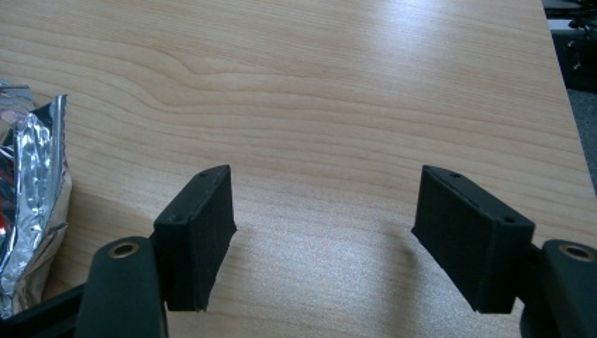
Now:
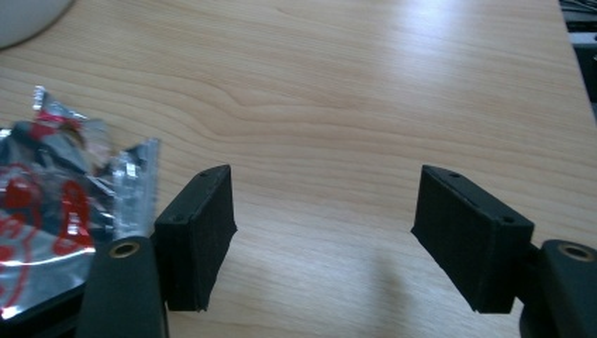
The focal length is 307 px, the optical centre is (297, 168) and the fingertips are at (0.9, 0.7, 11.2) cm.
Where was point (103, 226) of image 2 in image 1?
[14, 203]
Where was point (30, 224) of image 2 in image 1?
out of view
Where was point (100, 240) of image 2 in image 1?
[12, 220]
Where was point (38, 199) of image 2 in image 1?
out of view
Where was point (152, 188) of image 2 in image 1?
[61, 154]
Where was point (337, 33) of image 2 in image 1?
out of view
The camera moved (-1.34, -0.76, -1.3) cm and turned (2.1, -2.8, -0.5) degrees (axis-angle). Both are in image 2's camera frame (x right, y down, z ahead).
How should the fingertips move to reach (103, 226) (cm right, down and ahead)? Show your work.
In image 1: (14, 203)
Lens distortion: small
Corrected for the turn = (14, 203) rotated by (-2.1, 2.8, 0.5) degrees = (39, 210)
Parallax in x = 39 - 103 = -64 px
Pixels from centre = 39 - 297 = -258 px
Depth = (focal length * move right - pixels from centre * move ahead) / parallax = (307 * (-1.34) - (-258) * (-1.3)) / (-64) = (-411.38 - 335.4) / (-64) = -746.78 / (-64) = 11.7 cm
Right of the camera = (x - centre x) * depth / focal length = (103 - 297) * 11.7 / 307 = -7.4 cm
Down from the camera = (y - centre y) * depth / focal length = (226 - 168) * 11.7 / 307 = 2.2 cm
From the fingertips = (right, down, depth) - fingertips = (-7.4, 2.2, 11.7) - (0.9, 0.7, 11.2) = (-8.3, 1.5, 0.5) cm
If I closed now, would that point be between the fingertips? no
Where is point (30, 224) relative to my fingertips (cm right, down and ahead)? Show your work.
In image 1: out of view, so can't triangulate
Depth by eye: about 12.3 cm
Right of the camera = (x - centre x) * depth / focal length = (30 - 297) * 12.3 / 307 = -10.7 cm
Down from the camera = (y - centre y) * depth / focal length = (224 - 168) * 12.3 / 307 = 2.2 cm
From the fingertips = (right, down, depth) - fingertips = (-10.7, 2.2, 12.3) - (0.9, 0.7, 11.2) = (-11.6, 1.5, 1.1) cm
If I closed now, would that point be between the fingertips? no
